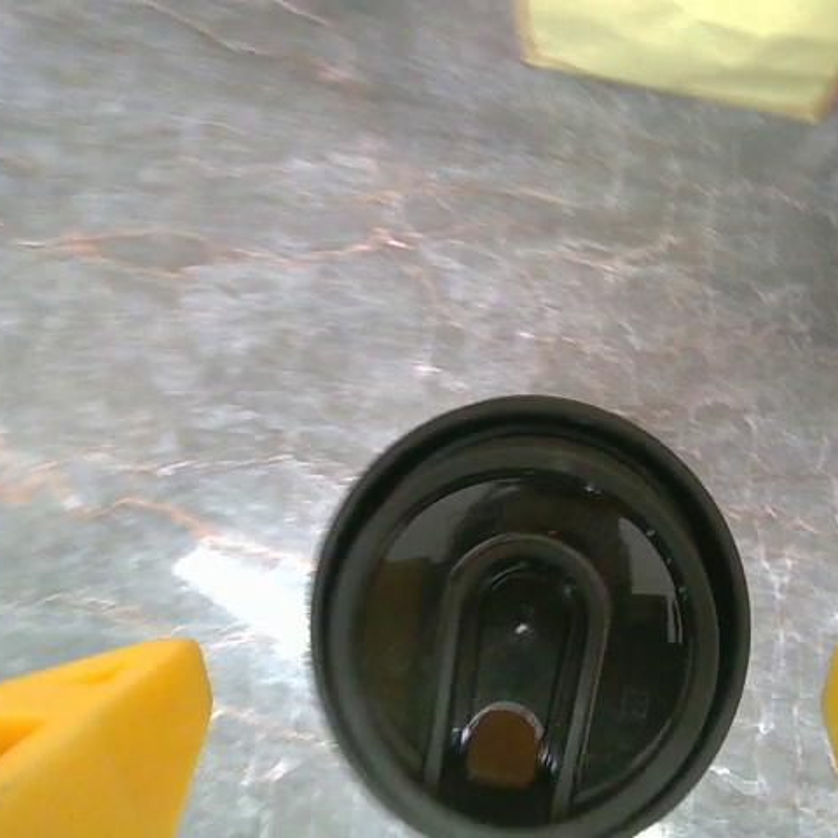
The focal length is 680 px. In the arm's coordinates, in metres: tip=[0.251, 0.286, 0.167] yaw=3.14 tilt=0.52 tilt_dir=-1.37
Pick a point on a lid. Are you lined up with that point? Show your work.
Lid: pixel (531, 673)
Where the gripper would land: (535, 617)
Offset right in the picture ~ -0.001 m
Offset up in the picture ~ -0.010 m
Picture right, in the arm's axes = (cos(yaw), sin(yaw)) = (cos(3.14), sin(3.14)) = (-1.000, 0.002)
Picture up, in the arm's axes = (-sin(yaw), cos(yaw)) = (-0.002, -1.000)
Move = offset right * picture right + offset up * picture up = -0.001 * (-1.000, 0.002) + (-0.010) * (-0.002, -1.000) = (0.001, 0.010) m
New position = tip + move = (0.251, 0.286) + (0.001, 0.010) = (0.252, 0.296) m
Length of the move = sqrt(0.001**2 + 0.010**2) = 0.010 m
Lined up (within 0.02 m)? 0.010 < 0.02, so yes
